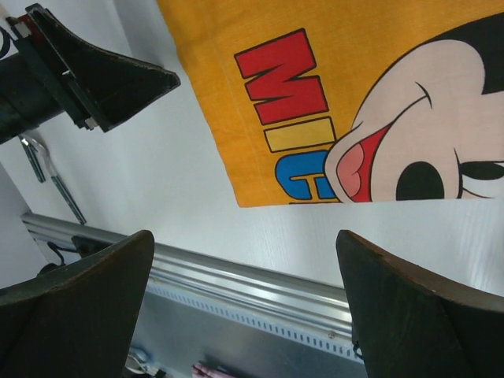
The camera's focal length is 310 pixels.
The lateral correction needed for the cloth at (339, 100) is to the right.
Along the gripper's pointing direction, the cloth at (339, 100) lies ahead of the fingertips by 6 inches.
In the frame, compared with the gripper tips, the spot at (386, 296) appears lower.
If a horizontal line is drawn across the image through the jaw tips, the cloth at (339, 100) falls above it.
